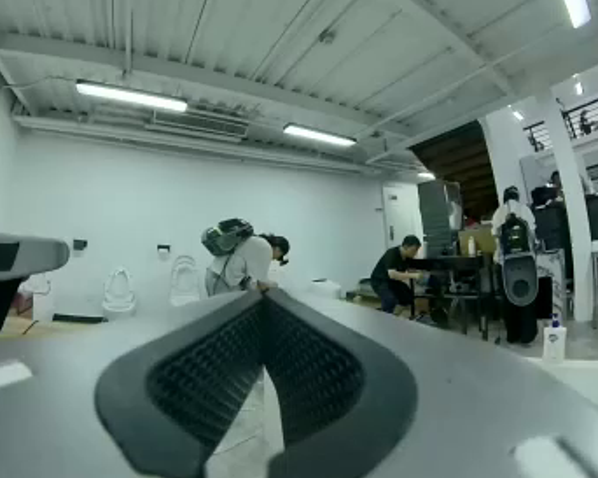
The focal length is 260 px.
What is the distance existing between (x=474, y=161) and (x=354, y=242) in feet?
8.460

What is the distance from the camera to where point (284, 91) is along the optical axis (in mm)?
2616

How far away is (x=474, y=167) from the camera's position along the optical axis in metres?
4.059

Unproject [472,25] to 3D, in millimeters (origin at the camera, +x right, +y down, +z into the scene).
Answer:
(1648, -1748, 1650)

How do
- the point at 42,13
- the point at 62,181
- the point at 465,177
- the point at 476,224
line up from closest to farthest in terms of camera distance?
the point at 42,13 → the point at 62,181 → the point at 476,224 → the point at 465,177

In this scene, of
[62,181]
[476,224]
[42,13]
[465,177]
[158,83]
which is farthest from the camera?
[465,177]

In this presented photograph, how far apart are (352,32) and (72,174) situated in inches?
147.96

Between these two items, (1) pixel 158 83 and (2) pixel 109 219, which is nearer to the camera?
(1) pixel 158 83

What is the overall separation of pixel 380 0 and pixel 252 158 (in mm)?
3003

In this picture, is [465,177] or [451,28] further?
[465,177]

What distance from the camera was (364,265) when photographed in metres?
5.289

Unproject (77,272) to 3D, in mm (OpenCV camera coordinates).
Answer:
(-2754, 595, 2795)

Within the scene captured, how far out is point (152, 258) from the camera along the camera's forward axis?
3295 mm

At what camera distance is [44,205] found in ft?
8.306

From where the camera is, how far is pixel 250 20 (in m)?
1.582

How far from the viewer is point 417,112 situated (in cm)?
339.6

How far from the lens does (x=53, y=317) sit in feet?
8.226

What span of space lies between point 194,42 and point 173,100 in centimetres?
65.3

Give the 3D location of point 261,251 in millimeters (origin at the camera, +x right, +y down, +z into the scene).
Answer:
(-305, 105, 2197)

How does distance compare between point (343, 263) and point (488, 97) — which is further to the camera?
point (343, 263)

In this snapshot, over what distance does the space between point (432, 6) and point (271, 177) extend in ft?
10.770

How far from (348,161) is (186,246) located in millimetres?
3238

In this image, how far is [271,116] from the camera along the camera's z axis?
3.274 metres
